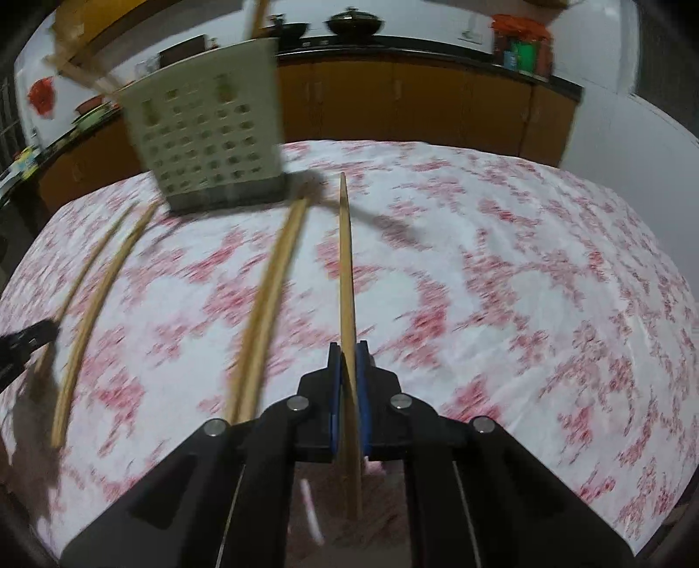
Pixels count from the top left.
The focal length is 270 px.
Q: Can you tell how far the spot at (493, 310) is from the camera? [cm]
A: 14.8 cm.
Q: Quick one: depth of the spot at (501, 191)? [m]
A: 0.249 m.
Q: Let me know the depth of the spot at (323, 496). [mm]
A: 89 mm.
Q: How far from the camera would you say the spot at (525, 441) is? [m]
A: 0.096 m.
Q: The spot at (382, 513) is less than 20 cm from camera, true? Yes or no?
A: Yes.
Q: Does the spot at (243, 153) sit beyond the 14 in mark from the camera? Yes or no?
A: No.
